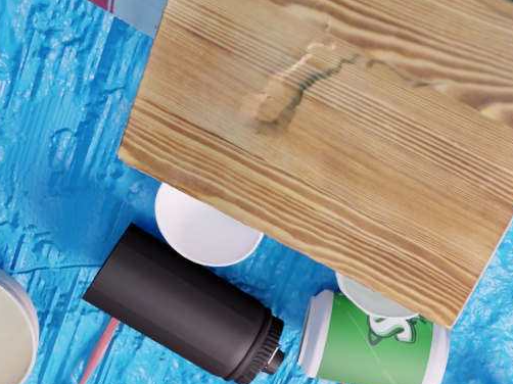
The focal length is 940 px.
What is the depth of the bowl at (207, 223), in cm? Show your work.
Edge pixels: (154, 200), (254, 251)
Physical size ≈ 10.6 cm
Size in pixels = √((254 − 154)² + (251 − 200)²) = 112 px
Distance = focal length × physical size ÷ size in pixels = 940 × 10.6 ÷ 112 = 89.0 cm
